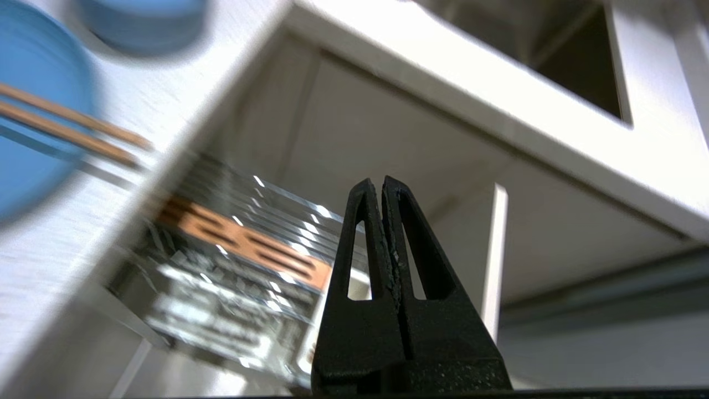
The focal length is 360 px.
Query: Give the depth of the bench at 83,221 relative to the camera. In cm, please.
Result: About 25.3 cm.
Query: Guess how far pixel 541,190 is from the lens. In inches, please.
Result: About 23.2 in.
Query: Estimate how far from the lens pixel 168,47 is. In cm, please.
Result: About 33.8 cm.
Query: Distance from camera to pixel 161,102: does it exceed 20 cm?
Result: Yes.
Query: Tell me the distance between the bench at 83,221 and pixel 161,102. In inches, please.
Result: About 4.9 in.
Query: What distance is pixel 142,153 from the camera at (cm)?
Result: About 29.1 cm.
